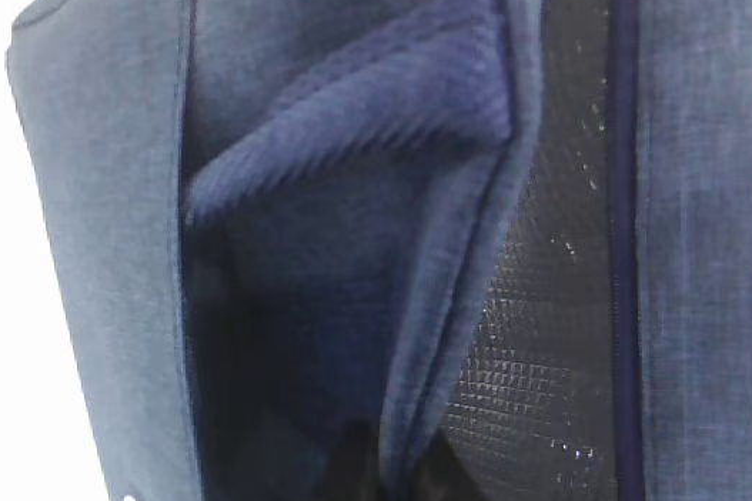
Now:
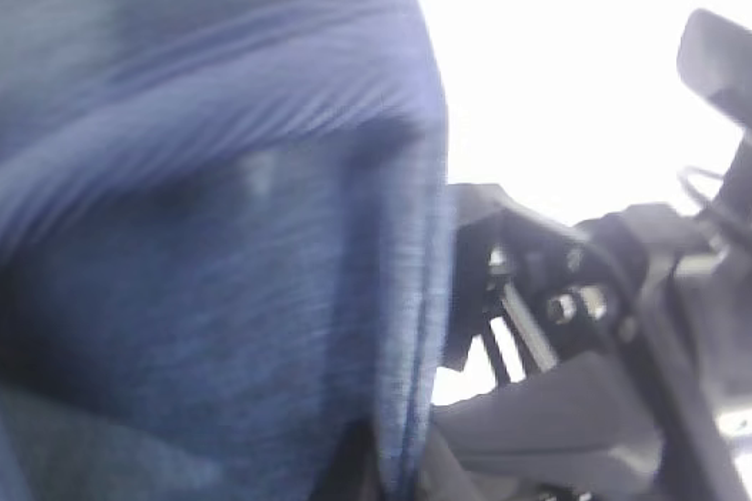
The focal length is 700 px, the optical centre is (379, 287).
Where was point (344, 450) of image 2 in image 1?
on the gripper
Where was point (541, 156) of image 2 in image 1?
out of view
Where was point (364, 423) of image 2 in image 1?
on the gripper
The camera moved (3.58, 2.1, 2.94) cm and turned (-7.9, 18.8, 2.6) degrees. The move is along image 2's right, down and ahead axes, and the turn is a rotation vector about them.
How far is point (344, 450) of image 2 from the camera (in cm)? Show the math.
Same point in image 1: it moves with the camera, so can't triangulate
Estimated depth ≈ 10.4 cm
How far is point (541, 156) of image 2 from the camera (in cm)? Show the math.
Same point in image 1: out of view, so can't triangulate
Estimated depth ≈ 57.6 cm
